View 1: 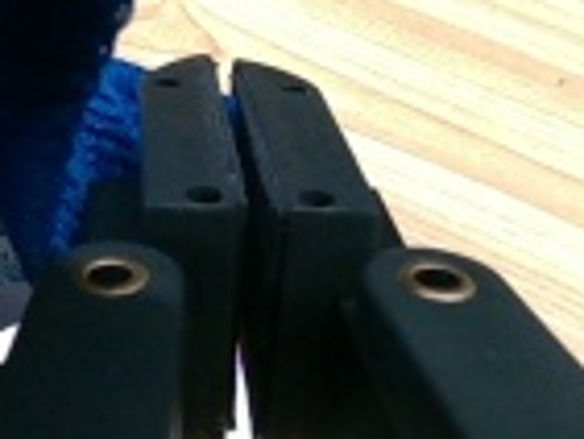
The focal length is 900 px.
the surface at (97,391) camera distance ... 2.4 inches
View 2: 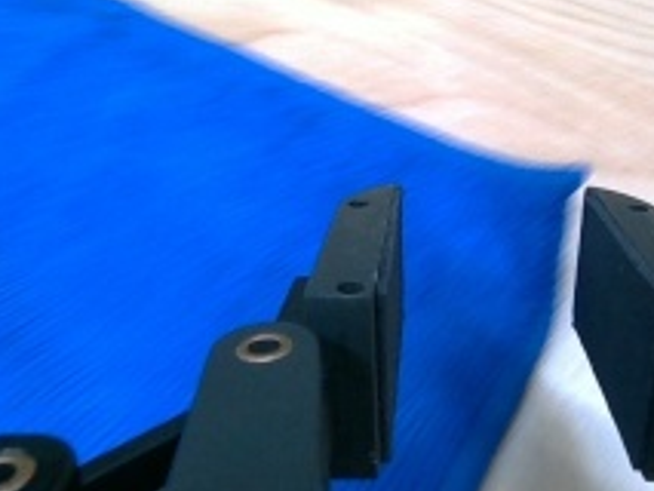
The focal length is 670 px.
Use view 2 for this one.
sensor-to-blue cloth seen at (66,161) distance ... 6.8 inches
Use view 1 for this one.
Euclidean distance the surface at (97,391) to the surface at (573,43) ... 8.3 inches
